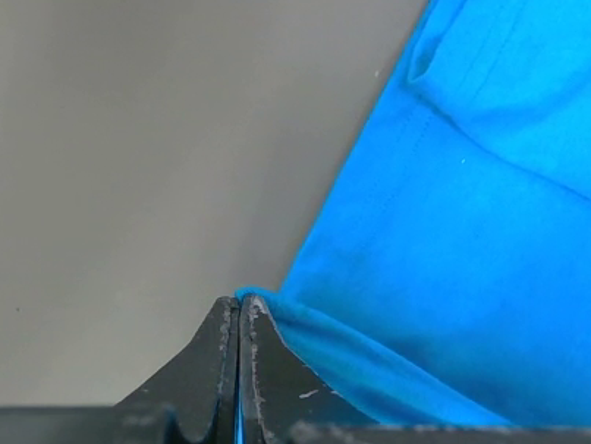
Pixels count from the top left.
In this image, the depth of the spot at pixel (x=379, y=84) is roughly 21.4 centimeters.
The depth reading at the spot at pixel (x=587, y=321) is 21.0 centimeters.
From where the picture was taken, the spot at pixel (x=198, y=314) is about 20.4 centimeters away.
